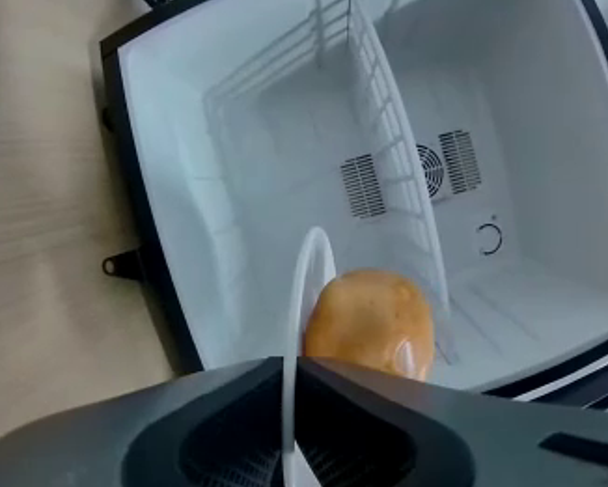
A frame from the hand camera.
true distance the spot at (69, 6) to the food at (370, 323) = 37.0 centimeters
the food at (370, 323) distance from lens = 12.0 centimeters
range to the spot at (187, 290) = 22.4 centimeters
